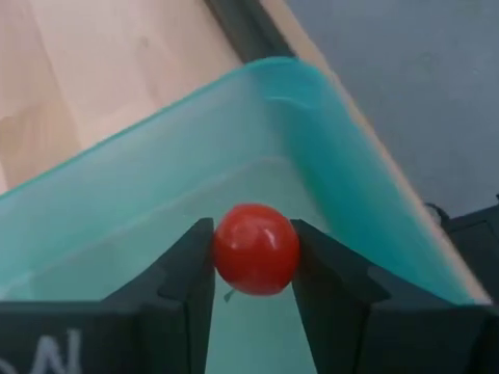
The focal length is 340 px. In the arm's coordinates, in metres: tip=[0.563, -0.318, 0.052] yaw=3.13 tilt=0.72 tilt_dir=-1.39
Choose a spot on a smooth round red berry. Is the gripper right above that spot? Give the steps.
Smooth round red berry: pixel (257, 247)
Going straight down, the gripper lands at: (247, 244)
Error right in the image: about 0.004 m
Error up in the image: about -0.005 m
Image right, in the arm's axes = (cos(yaw), sin(yaw)) = (cos(3.13), sin(3.13)) = (-1.000, 0.012)
Image up, in the arm's axes = (-sin(yaw), cos(yaw)) = (-0.012, -1.000)
Move = error right * image right + error up * image up = 0.004 * (-1.000, 0.012) + (-0.005) * (-0.012, -1.000) = (-0.004, 0.005) m
Goal = tip + move = (0.563, -0.318) + (-0.004, 0.005) = (0.559, -0.313) m
Length of the move = sqrt((-0.004)^2 + 0.005^2) = 0.006 m
Lined up (within 0.02 m)? 0.006 < 0.02, so yes
